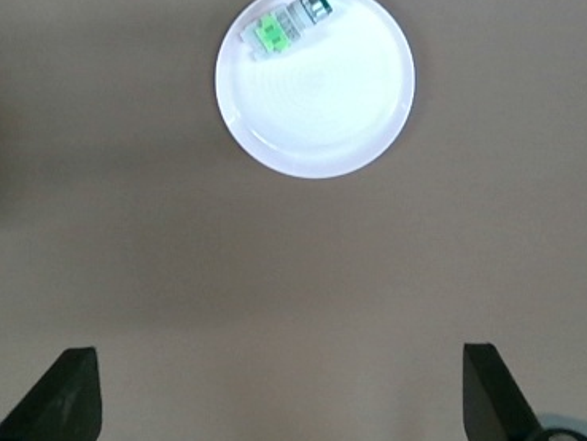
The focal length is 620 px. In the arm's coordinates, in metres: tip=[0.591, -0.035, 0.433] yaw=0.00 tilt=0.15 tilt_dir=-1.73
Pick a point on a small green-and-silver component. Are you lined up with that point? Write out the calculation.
Small green-and-silver component: pixel (271, 34)
Going straight down, the gripper lands at: (316, 74)
Error right in the image ≈ -0.038 m
Error up in the image ≈ 0.041 m
Image right, in the arm's axes = (cos(yaw), sin(yaw)) = (cos(0.00), sin(0.00)) = (1.000, 0.000)
Image up, in the arm's axes = (-sin(yaw), cos(yaw)) = (0.000, 1.000)
Move = error right · image right + error up · image up = -0.038 · (1.000, 0.000) + 0.041 · (0.000, 1.000) = (-0.038, 0.041) m
Goal = tip + move = (0.591, -0.035) + (-0.038, 0.041) = (0.553, 0.006) m
Distance to move = √((-0.038)² + 0.041²) = 0.056 m
Lined up (within 0.02 m)? 0.056 ≥ 0.02, so no
